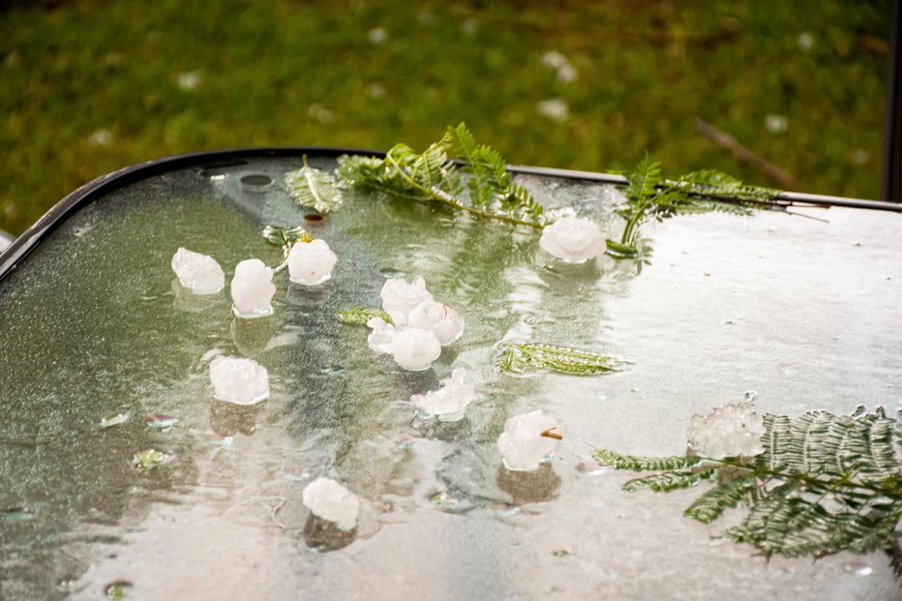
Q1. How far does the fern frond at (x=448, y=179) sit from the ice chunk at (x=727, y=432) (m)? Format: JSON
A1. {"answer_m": 0.372}

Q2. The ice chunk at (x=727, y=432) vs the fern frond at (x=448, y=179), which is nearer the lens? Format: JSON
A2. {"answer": "ice chunk"}

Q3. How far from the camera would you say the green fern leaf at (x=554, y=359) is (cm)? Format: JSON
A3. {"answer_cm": 95.3}

